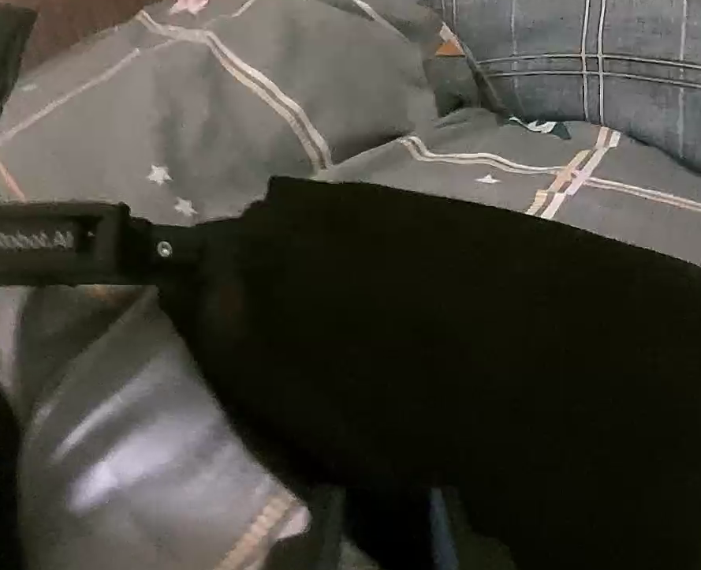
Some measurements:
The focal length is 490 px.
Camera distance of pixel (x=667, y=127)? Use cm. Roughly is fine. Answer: 32 cm
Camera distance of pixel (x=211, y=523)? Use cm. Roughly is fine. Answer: 15 cm
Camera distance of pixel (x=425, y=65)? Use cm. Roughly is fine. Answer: 42 cm
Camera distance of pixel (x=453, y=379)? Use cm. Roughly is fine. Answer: 15 cm
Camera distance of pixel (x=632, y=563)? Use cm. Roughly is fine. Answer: 9 cm
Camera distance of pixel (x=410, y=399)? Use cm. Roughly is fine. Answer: 15 cm
